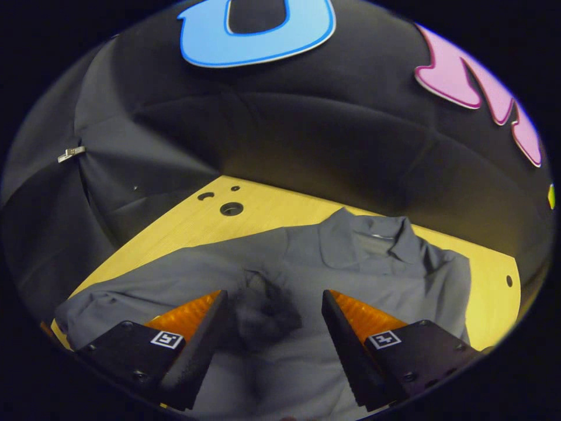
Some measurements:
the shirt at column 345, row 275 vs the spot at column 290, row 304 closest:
spot at column 290, row 304
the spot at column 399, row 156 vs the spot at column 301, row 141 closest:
spot at column 399, row 156
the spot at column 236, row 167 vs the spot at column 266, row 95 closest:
spot at column 266, row 95
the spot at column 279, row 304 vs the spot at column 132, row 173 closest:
spot at column 279, row 304
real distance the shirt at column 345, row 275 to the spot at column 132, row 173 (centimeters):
68
